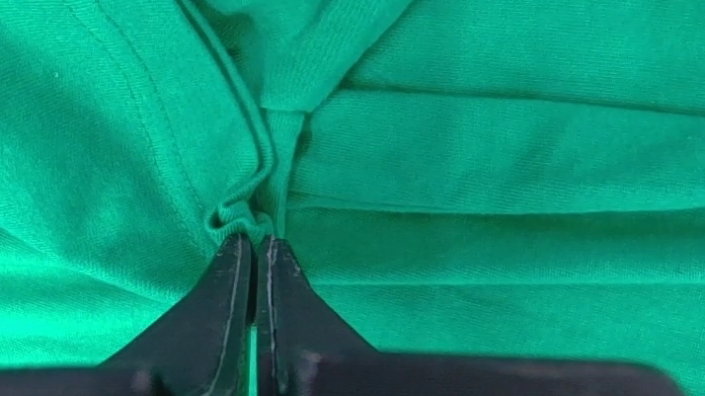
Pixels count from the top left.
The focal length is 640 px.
Query: What's the z-distance of pixel (548,126) from the camera?
Result: approximately 0.15 m
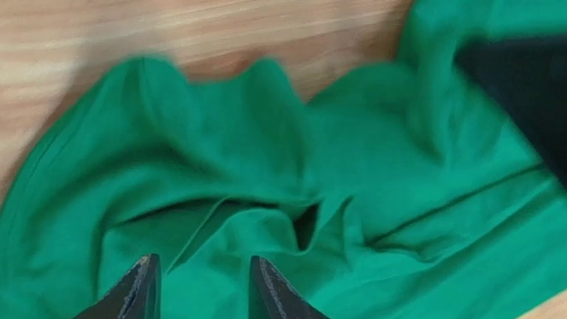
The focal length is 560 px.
Query: What's the z-distance of pixel (425,304) from the camera?
Result: approximately 0.39 m
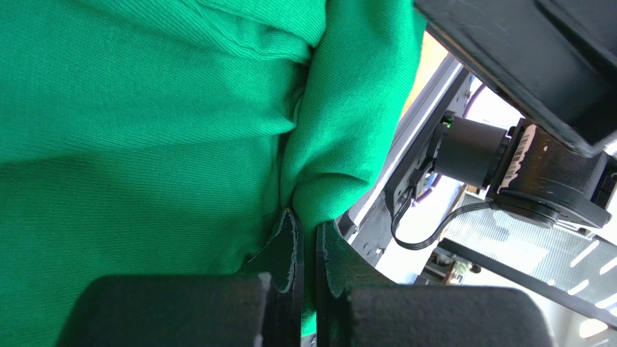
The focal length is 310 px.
Query: What's the z-distance of pixel (302,196) from the camera?
Result: approximately 0.13 m
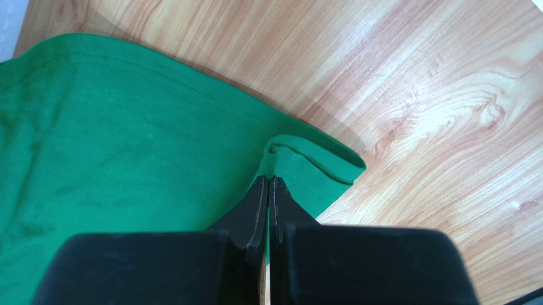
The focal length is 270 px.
Query: What's the z-distance of pixel (219,207) from the camera?
Result: approximately 0.24 m
